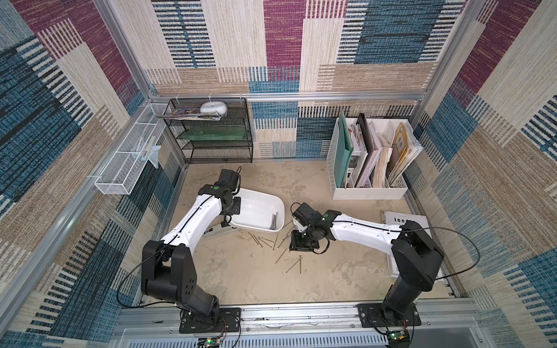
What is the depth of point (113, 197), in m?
0.74
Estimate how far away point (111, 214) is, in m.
0.74
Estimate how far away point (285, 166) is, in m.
1.20
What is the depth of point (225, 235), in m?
0.95
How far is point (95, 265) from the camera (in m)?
0.67
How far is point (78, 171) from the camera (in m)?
0.62
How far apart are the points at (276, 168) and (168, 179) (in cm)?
55.7
